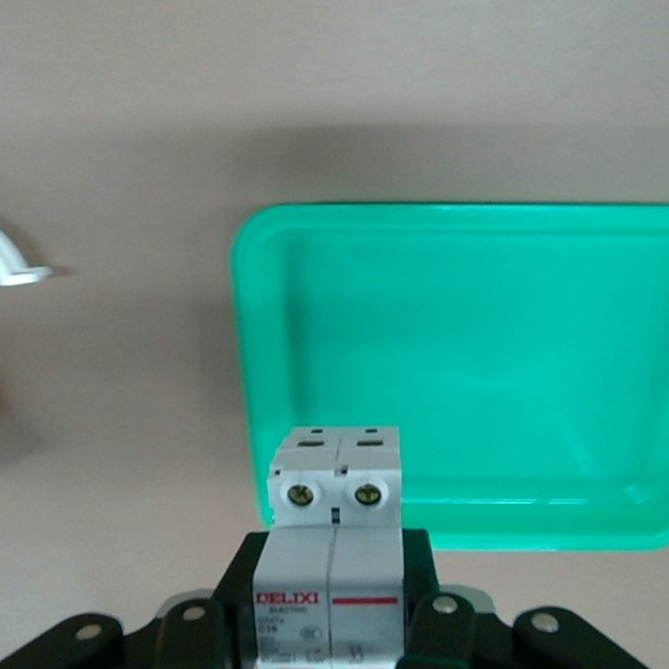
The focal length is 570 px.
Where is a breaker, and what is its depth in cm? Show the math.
Location: (328, 586)
Opposite edges: (258, 565), (403, 565)
Size in pixels = 403 - 258 = 145 px
Actual size ≈ 3.5 cm
Distance = focal length × actual size / size in pixels = 570 × 3.5 / 145 = 13.8 cm
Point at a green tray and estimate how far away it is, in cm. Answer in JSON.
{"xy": [552, 352], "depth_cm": 39.5}
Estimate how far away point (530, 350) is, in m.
0.395
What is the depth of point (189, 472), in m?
0.450
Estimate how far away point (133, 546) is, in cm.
48.6
